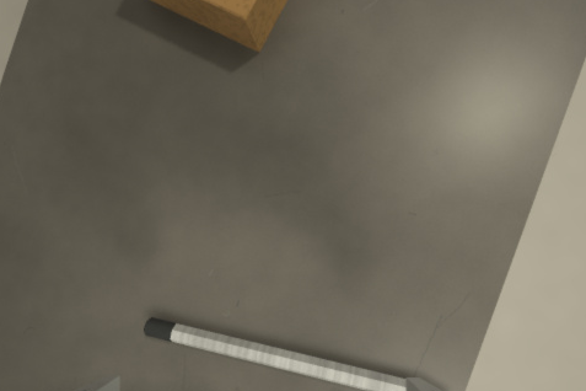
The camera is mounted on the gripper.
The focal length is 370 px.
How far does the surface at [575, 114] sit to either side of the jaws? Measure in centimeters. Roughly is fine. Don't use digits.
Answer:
Thirteen centimetres to the right.
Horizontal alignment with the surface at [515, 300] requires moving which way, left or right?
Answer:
Right.
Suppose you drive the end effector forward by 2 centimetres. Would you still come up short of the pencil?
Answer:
Yes.
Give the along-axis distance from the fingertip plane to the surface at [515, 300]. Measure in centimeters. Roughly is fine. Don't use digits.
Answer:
Five centimetres.
